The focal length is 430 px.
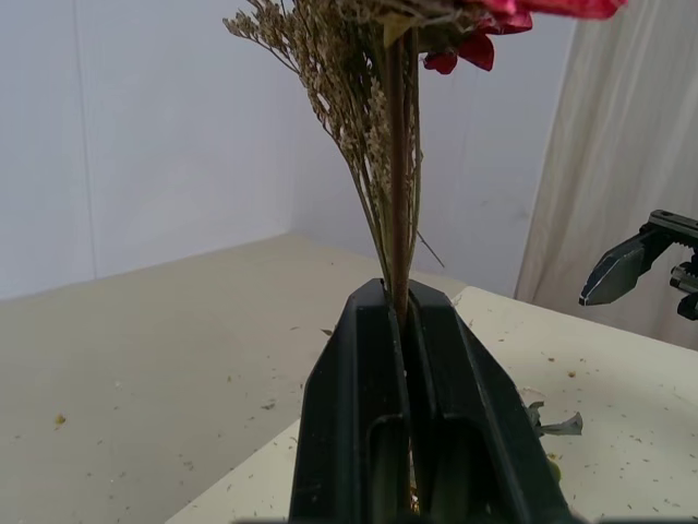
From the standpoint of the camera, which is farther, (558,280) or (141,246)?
(558,280)

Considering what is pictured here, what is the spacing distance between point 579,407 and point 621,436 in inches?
1.70

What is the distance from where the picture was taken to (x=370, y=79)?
81 millimetres

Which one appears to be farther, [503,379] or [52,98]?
[52,98]

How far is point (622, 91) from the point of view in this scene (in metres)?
0.903

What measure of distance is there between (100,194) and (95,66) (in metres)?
0.152

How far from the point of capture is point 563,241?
3.368 feet

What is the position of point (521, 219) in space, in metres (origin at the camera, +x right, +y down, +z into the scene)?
(0.393, -0.105, 0.984)

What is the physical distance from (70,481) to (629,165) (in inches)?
42.77

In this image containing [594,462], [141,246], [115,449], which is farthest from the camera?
[141,246]

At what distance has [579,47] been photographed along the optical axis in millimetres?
902

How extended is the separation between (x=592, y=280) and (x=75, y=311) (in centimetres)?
52.2

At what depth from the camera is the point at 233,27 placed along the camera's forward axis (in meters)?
0.114

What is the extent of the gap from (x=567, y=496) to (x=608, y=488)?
38 millimetres

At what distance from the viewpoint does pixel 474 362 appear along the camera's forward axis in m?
0.068

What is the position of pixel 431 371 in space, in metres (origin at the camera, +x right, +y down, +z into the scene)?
(0.012, 0.016, 0.067)

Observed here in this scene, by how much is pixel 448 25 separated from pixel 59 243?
572mm

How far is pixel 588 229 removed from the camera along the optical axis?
3.264 feet

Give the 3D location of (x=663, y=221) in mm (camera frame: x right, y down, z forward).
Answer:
(178, -25, 241)

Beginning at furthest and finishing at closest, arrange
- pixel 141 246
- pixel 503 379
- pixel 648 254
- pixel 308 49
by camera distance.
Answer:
pixel 141 246
pixel 648 254
pixel 308 49
pixel 503 379

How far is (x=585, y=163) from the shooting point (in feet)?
3.193

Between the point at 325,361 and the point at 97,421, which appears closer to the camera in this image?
the point at 325,361

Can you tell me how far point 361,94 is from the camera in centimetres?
8.3
